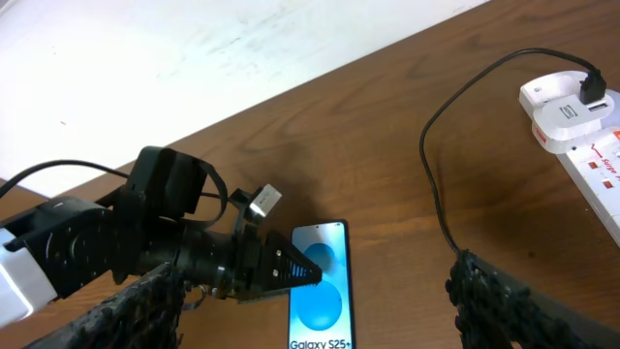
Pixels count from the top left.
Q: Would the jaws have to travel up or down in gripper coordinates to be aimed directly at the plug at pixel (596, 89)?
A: Up
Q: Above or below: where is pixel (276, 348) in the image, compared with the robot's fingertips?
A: Below
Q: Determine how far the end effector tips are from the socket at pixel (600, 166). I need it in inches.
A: 13.6 inches
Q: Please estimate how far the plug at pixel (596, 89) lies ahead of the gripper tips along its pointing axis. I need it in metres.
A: 0.220 metres
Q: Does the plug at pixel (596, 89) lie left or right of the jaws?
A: Right
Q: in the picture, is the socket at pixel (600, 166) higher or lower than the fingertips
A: Higher
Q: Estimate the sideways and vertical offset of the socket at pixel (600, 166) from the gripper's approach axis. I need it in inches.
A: Right: 10.9 inches, down: 1.8 inches
